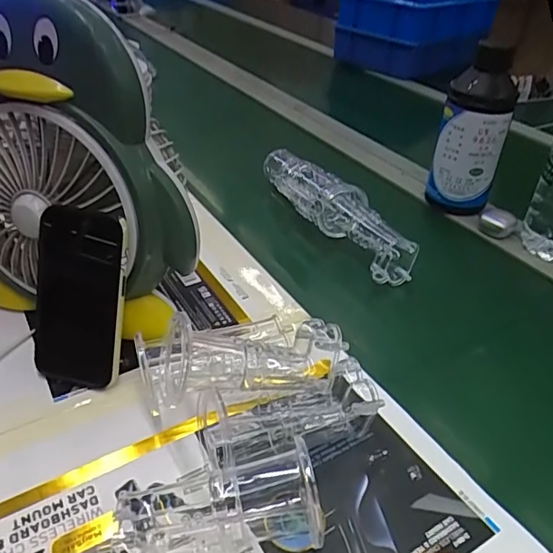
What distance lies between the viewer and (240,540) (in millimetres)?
344

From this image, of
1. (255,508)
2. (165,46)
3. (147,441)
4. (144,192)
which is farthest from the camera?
(165,46)

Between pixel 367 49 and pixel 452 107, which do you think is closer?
pixel 452 107

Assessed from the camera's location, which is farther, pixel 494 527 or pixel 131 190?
pixel 131 190

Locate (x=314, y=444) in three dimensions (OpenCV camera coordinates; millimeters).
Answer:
(30, 132, 412)

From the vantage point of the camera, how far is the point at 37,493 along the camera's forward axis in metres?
0.375

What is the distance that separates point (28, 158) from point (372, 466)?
1.246 ft

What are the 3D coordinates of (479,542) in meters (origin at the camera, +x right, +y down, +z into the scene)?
(0.138, 0.181, 0.355)

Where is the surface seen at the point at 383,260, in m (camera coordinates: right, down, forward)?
(0.119, -0.018, 0.583)

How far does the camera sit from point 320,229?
2.198 ft

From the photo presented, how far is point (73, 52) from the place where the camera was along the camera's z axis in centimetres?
37.0

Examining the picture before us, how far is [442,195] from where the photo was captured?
0.716m

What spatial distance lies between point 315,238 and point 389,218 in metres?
0.108

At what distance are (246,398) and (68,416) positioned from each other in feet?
0.495

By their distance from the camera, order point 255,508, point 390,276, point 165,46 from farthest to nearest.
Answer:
point 165,46 > point 390,276 > point 255,508

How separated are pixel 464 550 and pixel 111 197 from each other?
14.39 inches

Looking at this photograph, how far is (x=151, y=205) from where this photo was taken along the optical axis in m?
0.457

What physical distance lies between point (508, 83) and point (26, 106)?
53.9 cm

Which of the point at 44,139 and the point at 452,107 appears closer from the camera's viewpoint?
the point at 44,139

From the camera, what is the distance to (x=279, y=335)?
439mm

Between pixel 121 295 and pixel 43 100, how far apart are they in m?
0.162

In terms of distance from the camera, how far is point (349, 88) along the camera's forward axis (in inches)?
52.74

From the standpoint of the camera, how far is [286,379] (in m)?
0.411
